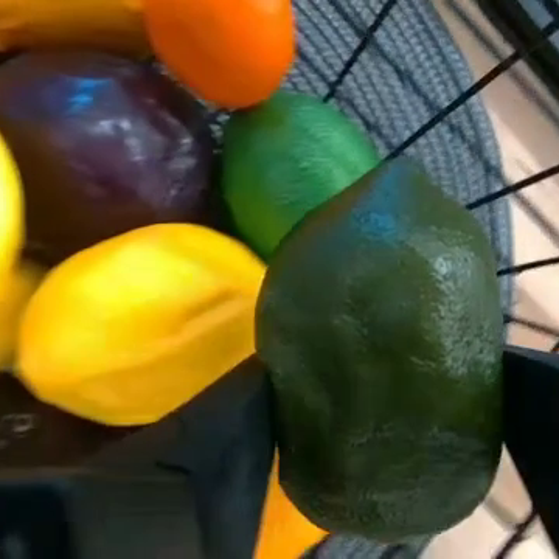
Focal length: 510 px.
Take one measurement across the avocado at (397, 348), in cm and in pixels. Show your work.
True size ≈ 4.3 cm
Endpoints: (267, 365), (503, 336)
Size in pixels = √((503 - 267)² + (365 - 336)²) = 238 px
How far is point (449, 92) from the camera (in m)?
0.208
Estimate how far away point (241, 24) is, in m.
0.132
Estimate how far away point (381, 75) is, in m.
0.202
